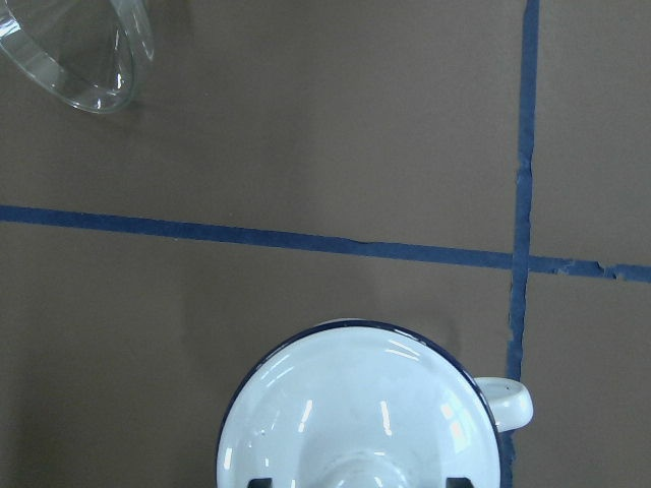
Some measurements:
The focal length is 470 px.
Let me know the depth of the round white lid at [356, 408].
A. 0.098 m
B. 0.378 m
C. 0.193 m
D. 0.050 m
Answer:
C.
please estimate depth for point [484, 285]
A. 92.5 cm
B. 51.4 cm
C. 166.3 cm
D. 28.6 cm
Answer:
D.
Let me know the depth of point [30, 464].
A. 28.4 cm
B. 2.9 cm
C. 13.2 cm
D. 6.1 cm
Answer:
A.
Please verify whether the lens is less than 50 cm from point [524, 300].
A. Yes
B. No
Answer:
A.
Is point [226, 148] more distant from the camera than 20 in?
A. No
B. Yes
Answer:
A.
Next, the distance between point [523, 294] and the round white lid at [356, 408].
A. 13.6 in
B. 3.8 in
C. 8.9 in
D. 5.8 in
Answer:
D.
